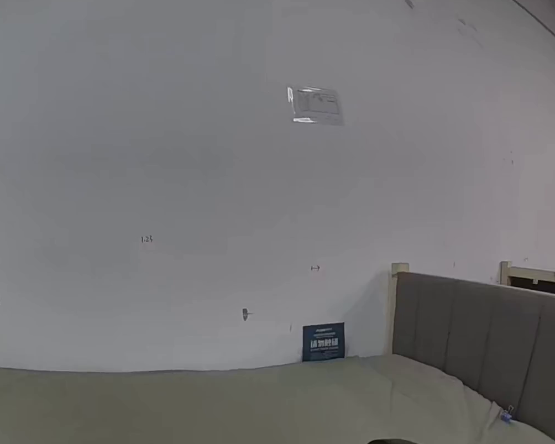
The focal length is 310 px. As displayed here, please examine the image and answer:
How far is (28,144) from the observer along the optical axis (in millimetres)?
915

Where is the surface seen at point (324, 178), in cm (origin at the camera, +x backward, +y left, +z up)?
(-122.2, -18.3, 16.9)

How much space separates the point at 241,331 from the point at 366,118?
1.010 m

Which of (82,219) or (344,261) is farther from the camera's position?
(344,261)

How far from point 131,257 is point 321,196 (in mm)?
733

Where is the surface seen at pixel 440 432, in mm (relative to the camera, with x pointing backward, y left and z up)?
(-544, -400, -420)

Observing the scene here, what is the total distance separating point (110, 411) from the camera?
611mm

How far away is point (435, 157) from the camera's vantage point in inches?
55.30

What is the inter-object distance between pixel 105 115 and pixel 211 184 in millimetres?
479

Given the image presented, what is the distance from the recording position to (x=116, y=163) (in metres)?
1.007

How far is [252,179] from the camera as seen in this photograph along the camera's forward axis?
114.2 centimetres

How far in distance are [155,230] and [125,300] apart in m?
0.271

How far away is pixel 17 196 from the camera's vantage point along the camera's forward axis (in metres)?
0.887

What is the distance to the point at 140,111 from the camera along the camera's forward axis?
104.9cm

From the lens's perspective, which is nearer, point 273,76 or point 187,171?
point 187,171

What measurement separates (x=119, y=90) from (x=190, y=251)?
672mm

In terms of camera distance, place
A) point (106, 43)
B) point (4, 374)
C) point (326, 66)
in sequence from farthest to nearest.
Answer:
point (326, 66)
point (106, 43)
point (4, 374)

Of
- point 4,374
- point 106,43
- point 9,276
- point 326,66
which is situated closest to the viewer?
point 4,374

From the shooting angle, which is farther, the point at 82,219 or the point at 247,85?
the point at 247,85

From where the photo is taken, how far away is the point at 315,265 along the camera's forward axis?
1183mm

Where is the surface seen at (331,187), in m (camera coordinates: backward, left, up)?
(-1.228, -0.213, 0.137)

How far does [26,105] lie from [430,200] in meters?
1.742

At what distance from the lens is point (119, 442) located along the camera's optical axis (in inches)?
18.90
